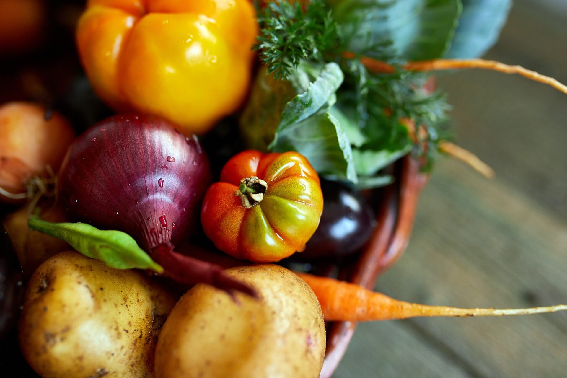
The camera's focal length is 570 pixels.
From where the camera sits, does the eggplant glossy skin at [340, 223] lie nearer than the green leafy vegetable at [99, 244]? No.
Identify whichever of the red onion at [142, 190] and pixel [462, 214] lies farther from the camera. Pixel [462, 214].
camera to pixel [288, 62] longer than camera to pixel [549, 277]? No.
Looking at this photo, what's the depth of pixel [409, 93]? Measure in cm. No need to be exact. 37 centimetres.
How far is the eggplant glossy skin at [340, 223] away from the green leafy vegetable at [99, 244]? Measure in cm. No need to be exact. 14 centimetres.
